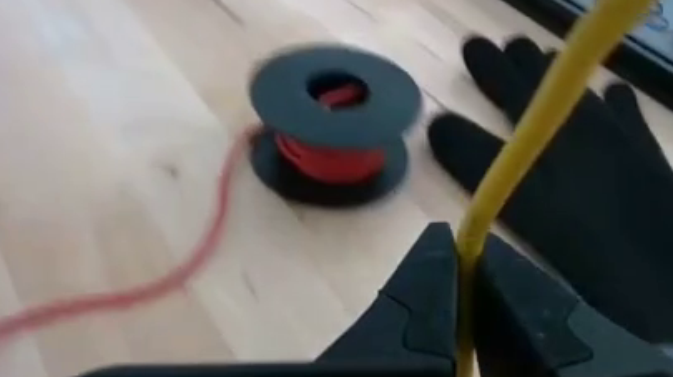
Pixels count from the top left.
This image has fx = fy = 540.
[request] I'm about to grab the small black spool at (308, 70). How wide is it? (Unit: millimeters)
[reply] 52
